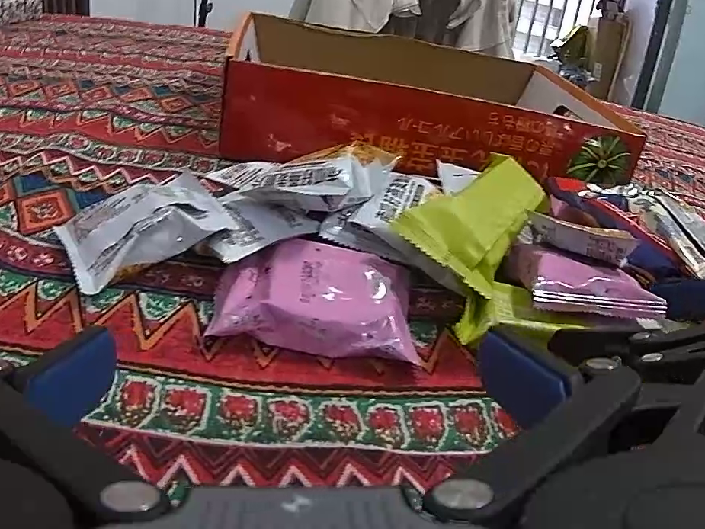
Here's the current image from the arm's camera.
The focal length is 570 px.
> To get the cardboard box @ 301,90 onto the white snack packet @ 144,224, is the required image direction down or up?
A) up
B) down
B)
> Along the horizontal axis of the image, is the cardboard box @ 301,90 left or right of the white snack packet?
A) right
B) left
A)
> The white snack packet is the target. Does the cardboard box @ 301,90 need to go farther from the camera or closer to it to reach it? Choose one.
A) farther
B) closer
B)
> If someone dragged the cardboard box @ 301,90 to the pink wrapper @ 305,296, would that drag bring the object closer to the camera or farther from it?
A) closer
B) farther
A)
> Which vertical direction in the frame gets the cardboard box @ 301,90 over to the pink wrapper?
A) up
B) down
B)
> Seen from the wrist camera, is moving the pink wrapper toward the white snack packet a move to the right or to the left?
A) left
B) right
A)
